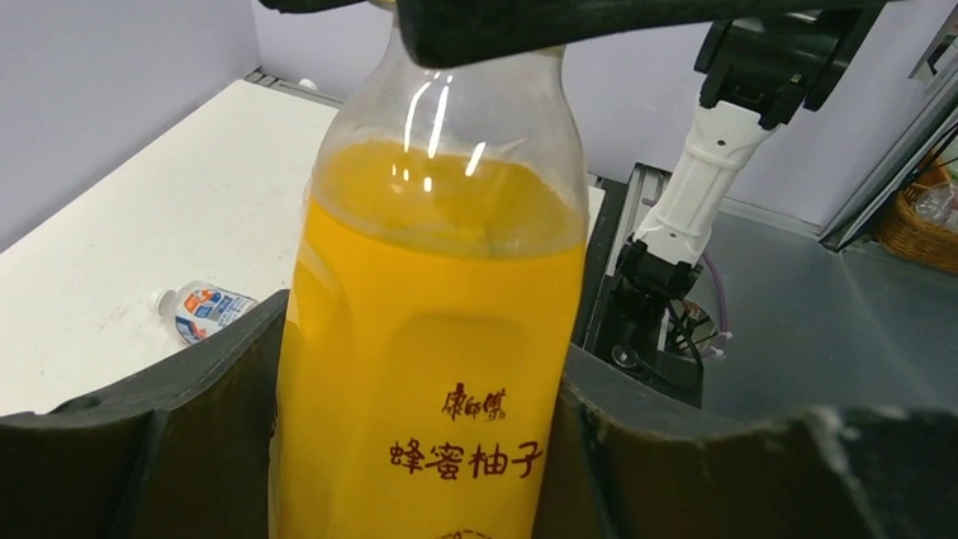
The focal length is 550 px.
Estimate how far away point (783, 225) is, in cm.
81.9
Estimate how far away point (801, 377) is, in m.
0.64
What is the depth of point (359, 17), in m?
0.93
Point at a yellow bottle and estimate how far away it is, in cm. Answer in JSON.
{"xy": [437, 292], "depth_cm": 7.7}
